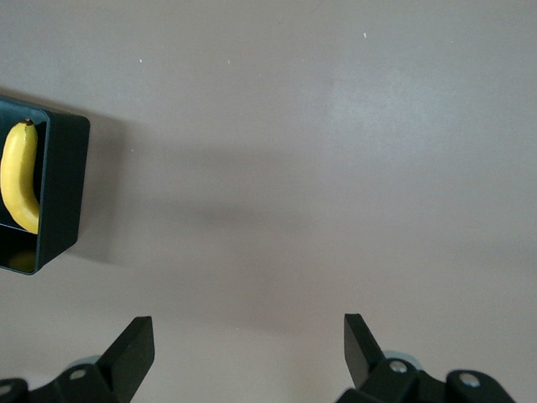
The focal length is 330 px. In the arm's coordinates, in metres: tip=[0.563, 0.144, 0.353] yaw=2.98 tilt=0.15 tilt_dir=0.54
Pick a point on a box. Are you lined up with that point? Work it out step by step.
Box: pixel (62, 130)
Going straight down, the gripper lands at: (286, 193)
Error right in the picture: about -0.308 m
Error up in the picture: about 0.099 m
Picture right, in the arm's axes = (cos(yaw), sin(yaw)) = (cos(2.98), sin(2.98)) = (-0.987, 0.161)
Picture up, in the arm's axes = (-sin(yaw), cos(yaw)) = (-0.161, -0.987)
Move = error right * picture right + error up * picture up = -0.308 * (-0.987, 0.161) + 0.099 * (-0.161, -0.987) = (0.288, -0.147) m
Target = tip + move = (0.563, 0.144) + (0.288, -0.147) = (0.851, -0.003) m
Distance to move = sqrt(0.288^2 + (-0.147)^2) = 0.323 m
Lined up (within 0.02 m)? 0.323 >= 0.02, so no
